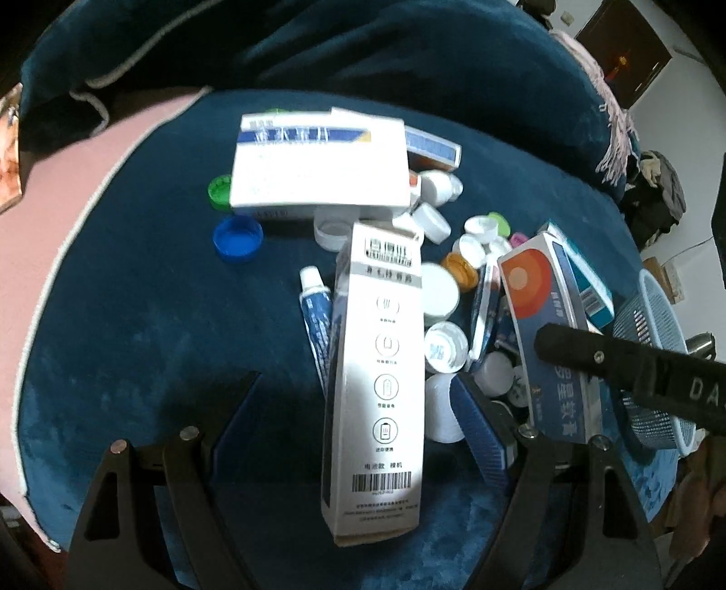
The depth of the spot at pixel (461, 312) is 0.181 m.
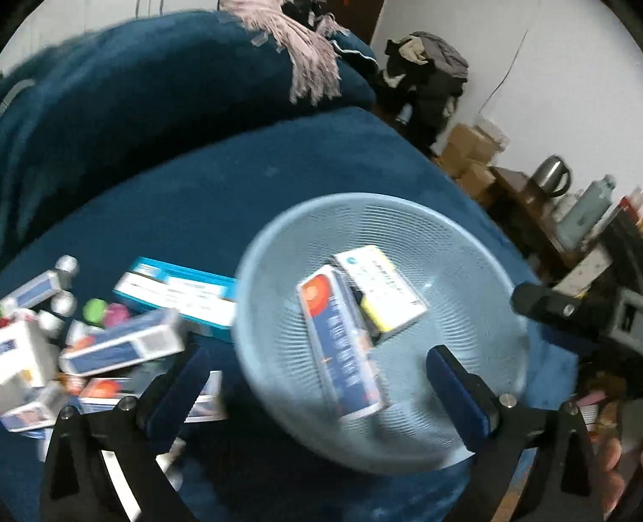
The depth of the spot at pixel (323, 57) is 0.456 m.
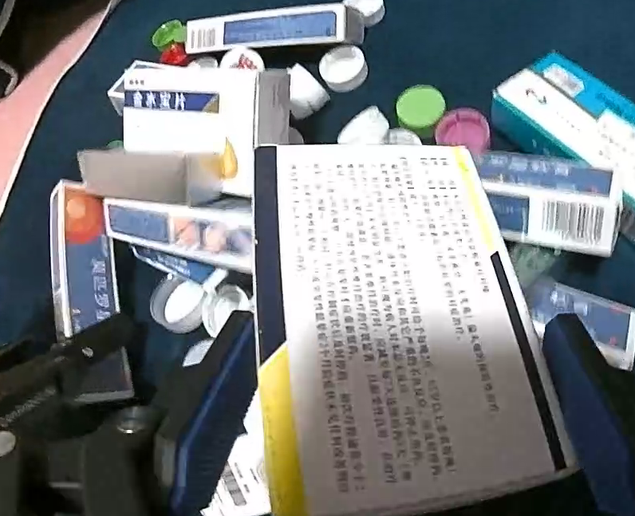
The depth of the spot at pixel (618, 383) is 0.078 m.
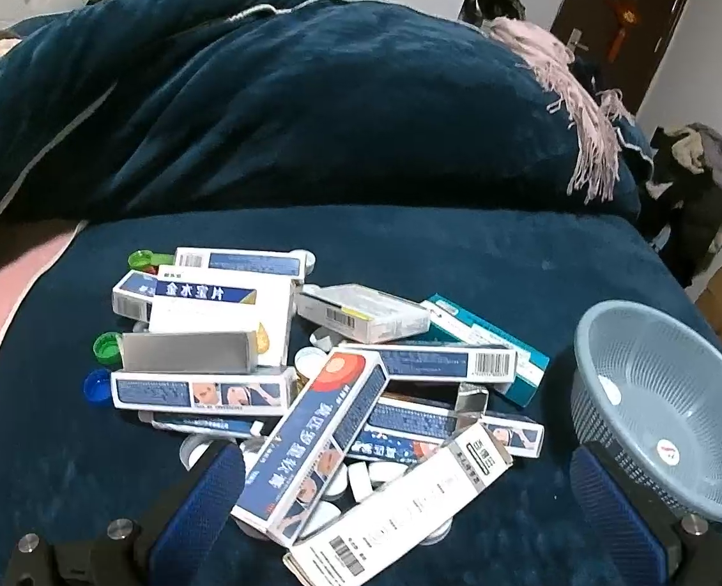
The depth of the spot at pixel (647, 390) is 0.338 m.
